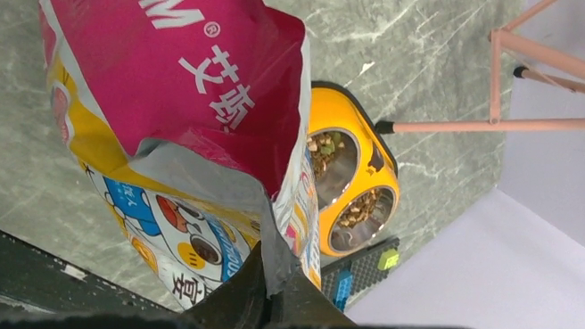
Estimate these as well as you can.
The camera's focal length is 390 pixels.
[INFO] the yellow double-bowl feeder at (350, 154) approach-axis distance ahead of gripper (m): 0.296
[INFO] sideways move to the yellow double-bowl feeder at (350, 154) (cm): right 8.0
